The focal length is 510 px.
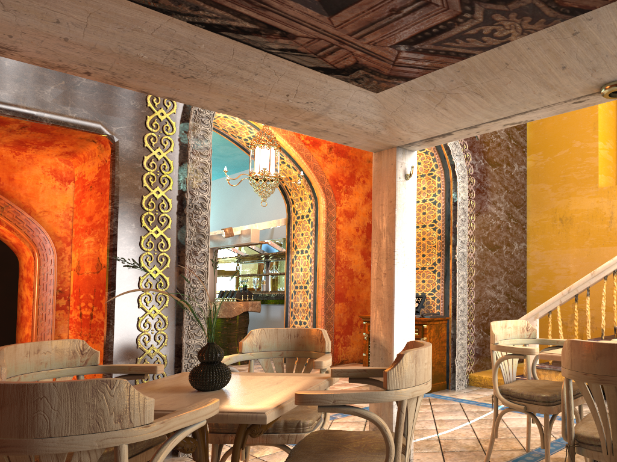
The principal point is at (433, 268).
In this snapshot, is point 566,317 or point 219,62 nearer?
point 219,62

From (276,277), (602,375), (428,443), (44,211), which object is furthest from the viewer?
(276,277)

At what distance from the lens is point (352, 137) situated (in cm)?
342

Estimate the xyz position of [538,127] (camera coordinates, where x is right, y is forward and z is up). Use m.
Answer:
(1.81, 8.90, 2.43)

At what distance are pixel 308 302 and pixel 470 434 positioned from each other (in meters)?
5.51

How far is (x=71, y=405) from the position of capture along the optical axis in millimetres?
1565

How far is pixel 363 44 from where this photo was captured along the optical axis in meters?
2.33

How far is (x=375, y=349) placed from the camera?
3.72 m

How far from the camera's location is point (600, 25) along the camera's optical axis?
213cm

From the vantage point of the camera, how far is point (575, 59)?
2.37m

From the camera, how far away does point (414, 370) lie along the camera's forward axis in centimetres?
232

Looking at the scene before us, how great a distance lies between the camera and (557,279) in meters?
8.56

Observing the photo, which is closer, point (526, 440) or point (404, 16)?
point (404, 16)

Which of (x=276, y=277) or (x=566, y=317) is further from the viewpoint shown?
(x=276, y=277)

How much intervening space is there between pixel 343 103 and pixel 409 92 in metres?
0.39

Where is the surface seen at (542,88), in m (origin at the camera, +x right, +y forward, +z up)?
(0.55, 2.62, 0.92)

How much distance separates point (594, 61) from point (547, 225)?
6484mm

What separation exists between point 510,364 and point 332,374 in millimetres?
1966

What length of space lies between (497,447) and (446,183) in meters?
4.10

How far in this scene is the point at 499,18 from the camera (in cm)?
212

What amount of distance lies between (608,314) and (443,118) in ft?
19.1

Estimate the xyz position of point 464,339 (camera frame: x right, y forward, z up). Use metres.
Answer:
(0.49, 7.45, -1.04)

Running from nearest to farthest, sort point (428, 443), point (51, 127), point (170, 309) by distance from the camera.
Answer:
point (51, 127) → point (170, 309) → point (428, 443)
